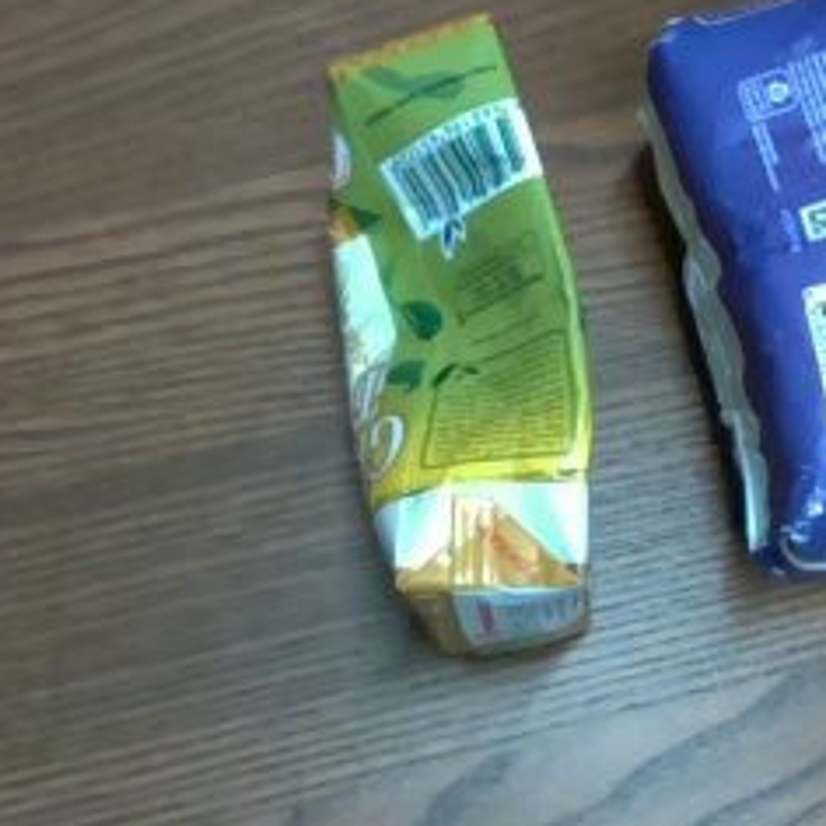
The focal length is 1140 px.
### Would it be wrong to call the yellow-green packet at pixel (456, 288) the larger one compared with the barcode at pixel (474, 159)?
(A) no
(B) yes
(A) no

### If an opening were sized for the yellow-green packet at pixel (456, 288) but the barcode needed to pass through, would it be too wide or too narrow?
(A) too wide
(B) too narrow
(A) too wide

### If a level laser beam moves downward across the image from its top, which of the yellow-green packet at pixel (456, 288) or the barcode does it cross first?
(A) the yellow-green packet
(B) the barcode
(B) the barcode

